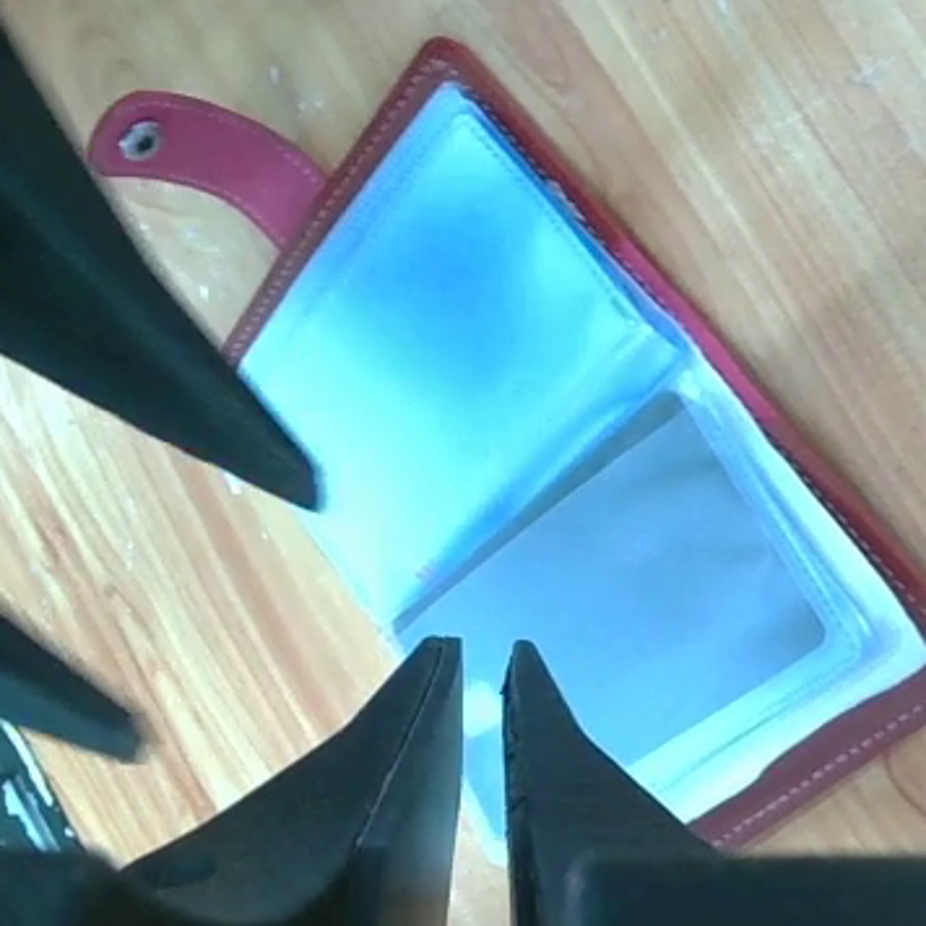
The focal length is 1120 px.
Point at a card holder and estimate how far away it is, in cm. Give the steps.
Position in the image: (589, 505)
Edge pixels: (349, 157), (784, 814)
Size in the image = sqrt((784 - 349)^2 + (814 - 157)^2) = 788 px
Real size ≈ 15.9 cm
Distance from the camera = focal length * real size / size in the image = 1120 * 15.9 / 788 = 22.6 cm
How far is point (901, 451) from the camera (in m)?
0.19
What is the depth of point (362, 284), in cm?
23.1
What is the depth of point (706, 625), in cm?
20.1
